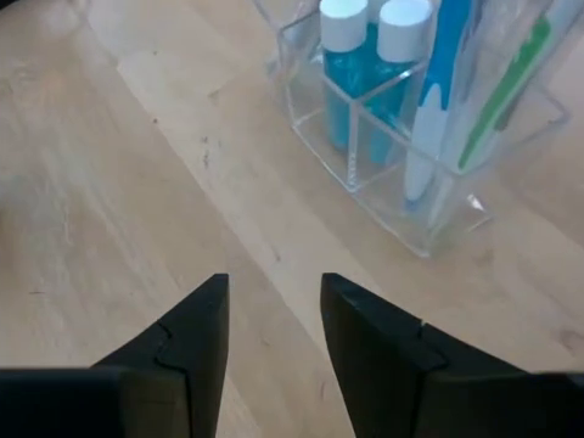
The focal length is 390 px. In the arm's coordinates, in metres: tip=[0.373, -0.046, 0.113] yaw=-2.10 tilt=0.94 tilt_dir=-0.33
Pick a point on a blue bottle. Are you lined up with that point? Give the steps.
Blue bottle: at (338, 60)
Where the gripper would land if lowered vertically: (315, 368)
Gap right in the image ≈ 0.033 m
Gap up in the image ≈ 0.130 m
Image right, in the arm's axes = (cos(yaw), sin(yaw)) = (cos(-2.10), sin(-2.10)) = (-0.505, -0.863)
Image up, in the arm's axes = (-sin(yaw), cos(yaw)) = (0.863, -0.505)
Move = gap right * image right + gap up * image up = 0.033 * (-0.505, -0.863) + 0.130 * (0.863, -0.505) = (0.096, -0.094) m
Goal = tip + move = (0.373, -0.046) + (0.096, -0.094) = (0.469, -0.140) m
Distance to move = sqrt(0.096^2 + (-0.094)^2) = 0.134 m
Lined up (within 0.02 m)? 0.134 >= 0.02, so no
